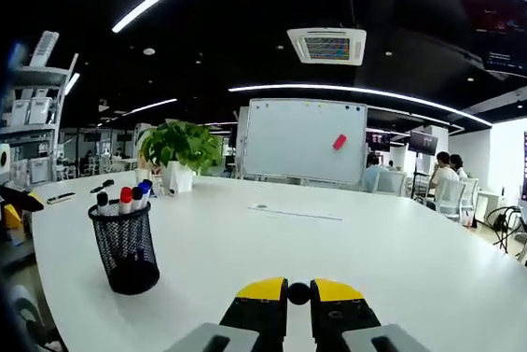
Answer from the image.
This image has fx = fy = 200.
Please work out how wide the whiteboard at column 303, row 140 is. ~58.4 cm
Hey, which is nearer the camera, the whiteboard at column 303, row 140 or the thin strip at column 291, row 213? The thin strip
Who is nearer to the camera, the potted plant at column 176, row 152 or the marker at column 298, row 292? The marker
